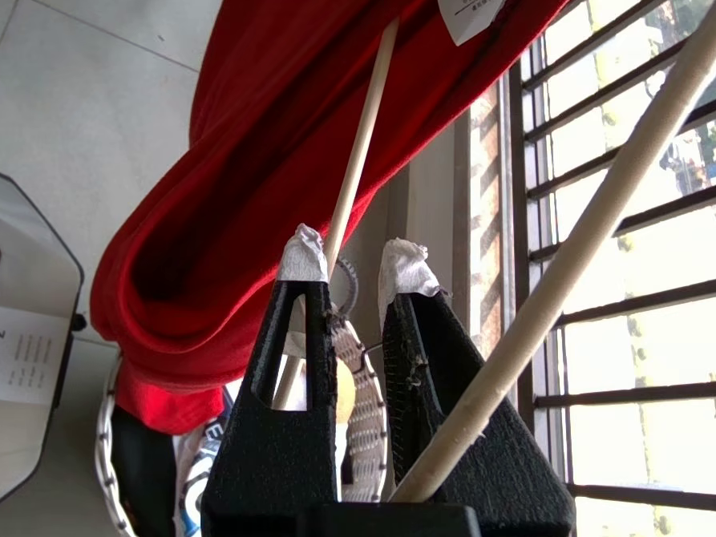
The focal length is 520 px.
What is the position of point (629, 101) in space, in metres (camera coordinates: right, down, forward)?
(0.469, -0.290, 0.943)

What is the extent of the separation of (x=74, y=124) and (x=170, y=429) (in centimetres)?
67.7

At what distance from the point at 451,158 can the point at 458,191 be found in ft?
0.322

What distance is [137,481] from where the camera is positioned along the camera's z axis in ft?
1.733

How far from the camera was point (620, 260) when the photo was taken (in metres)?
0.877

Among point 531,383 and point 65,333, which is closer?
point 65,333

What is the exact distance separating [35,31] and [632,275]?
114.7cm

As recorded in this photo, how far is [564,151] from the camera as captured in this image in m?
1.054

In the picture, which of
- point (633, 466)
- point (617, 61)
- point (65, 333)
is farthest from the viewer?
point (617, 61)

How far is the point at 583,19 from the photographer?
1.098m

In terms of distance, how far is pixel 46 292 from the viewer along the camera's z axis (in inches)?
22.88

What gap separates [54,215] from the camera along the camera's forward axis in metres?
0.853

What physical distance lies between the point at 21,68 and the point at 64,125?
13.2cm

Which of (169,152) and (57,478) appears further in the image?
(169,152)

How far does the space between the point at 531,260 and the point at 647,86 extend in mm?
344

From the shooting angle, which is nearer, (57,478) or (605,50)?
(57,478)

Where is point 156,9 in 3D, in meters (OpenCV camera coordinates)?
(-0.444, -0.572, 1.107)

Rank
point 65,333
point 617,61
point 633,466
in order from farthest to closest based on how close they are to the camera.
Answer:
point 617,61 > point 633,466 > point 65,333

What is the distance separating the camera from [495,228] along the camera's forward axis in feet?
3.438

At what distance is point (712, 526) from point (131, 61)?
3.987ft

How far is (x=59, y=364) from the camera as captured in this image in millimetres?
550

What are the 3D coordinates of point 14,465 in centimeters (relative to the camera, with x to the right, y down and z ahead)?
(-34.1, 19.6, 48.1)

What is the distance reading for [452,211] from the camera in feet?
3.548
